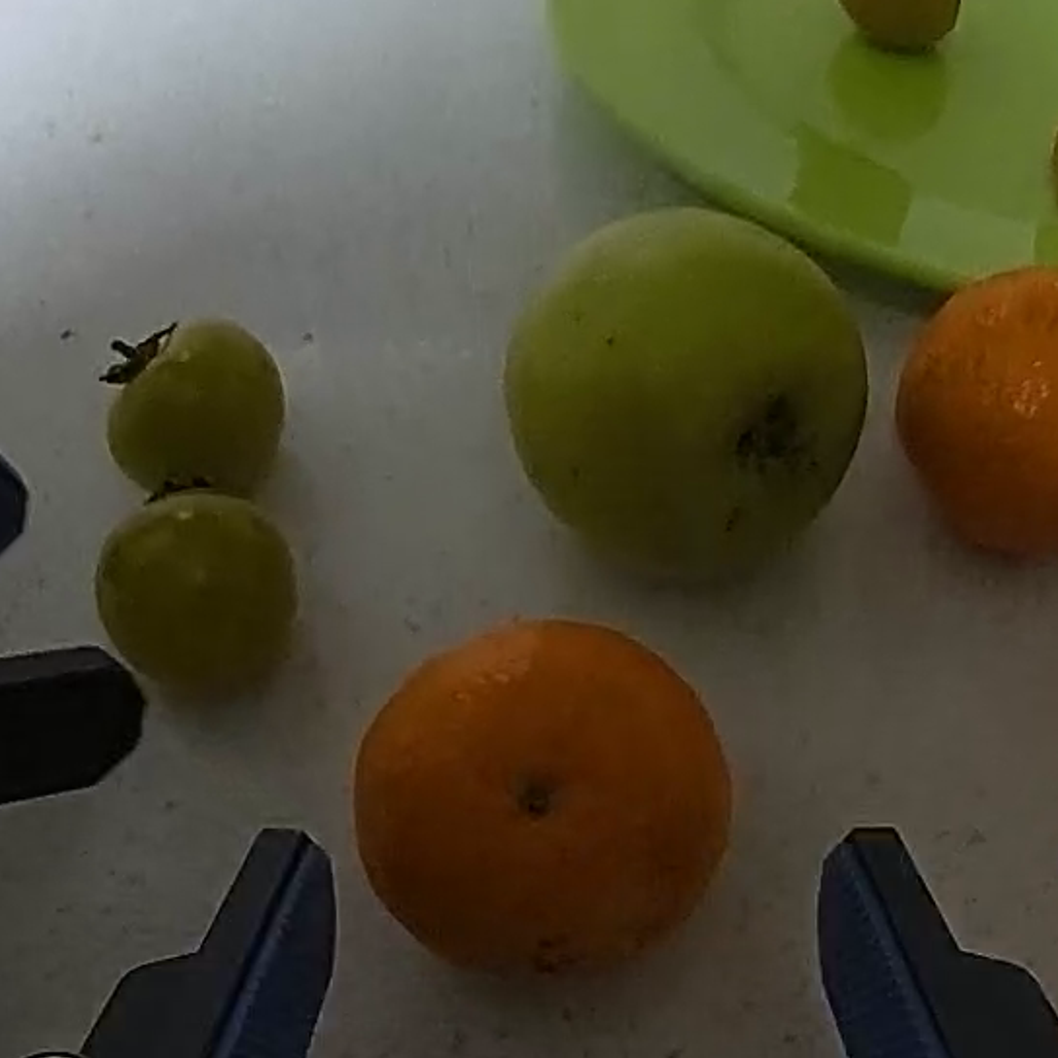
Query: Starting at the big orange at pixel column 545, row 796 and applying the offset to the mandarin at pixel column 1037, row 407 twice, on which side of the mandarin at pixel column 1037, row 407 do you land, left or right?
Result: right
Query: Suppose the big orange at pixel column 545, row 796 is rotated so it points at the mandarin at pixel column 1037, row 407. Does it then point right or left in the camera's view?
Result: right
